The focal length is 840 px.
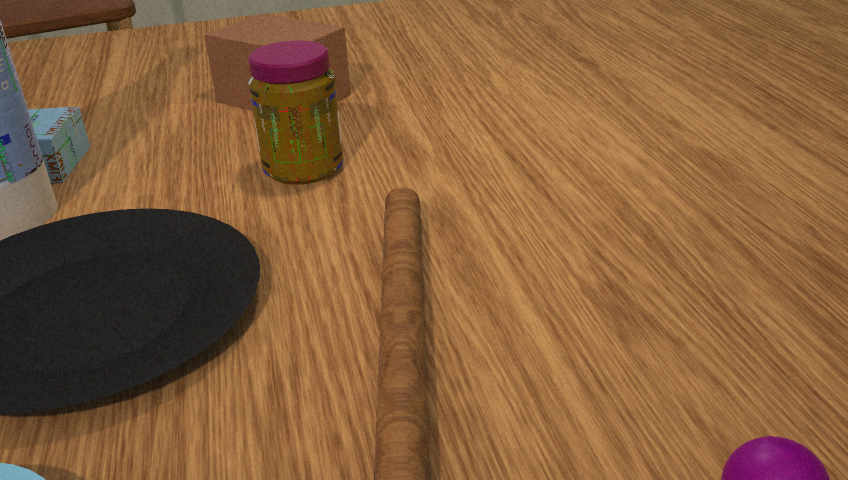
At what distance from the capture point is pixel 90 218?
0.597m

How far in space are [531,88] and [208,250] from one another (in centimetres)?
38.9

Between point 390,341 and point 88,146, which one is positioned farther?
point 88,146

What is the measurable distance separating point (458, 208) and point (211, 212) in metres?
0.184

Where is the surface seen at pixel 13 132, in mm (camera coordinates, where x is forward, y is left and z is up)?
(585, 286, 75)

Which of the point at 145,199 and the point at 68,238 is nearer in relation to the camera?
the point at 68,238

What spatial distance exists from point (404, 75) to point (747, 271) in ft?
1.465

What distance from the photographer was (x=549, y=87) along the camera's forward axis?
2.671ft

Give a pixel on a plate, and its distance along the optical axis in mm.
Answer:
(114, 302), 522 mm

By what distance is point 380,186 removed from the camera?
0.650 metres

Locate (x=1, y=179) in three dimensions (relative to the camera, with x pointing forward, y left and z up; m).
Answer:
(0.587, 0.296, 0.042)

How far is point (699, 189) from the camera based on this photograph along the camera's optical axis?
2.037 ft

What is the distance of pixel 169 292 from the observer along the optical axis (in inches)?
20.80

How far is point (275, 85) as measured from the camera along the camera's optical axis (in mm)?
616

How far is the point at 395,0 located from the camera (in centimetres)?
111.5

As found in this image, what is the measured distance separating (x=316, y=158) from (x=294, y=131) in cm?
2.9

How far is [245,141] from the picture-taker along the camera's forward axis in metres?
0.737

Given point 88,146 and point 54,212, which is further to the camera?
point 88,146
